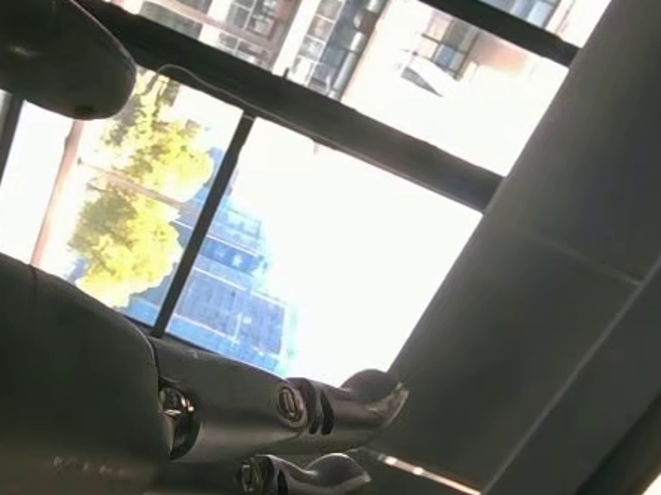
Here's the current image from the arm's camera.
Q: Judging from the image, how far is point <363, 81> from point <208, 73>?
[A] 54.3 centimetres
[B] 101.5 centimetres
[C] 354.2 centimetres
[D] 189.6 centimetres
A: [A] 54.3 centimetres
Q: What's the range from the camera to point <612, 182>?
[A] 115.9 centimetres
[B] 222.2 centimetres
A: [B] 222.2 centimetres
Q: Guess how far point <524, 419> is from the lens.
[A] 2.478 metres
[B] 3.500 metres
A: [A] 2.478 metres
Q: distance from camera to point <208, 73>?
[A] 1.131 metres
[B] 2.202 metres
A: [B] 2.202 metres
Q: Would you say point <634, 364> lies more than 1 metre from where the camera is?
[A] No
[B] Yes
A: [B] Yes
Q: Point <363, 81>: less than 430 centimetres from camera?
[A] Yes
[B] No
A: [A] Yes
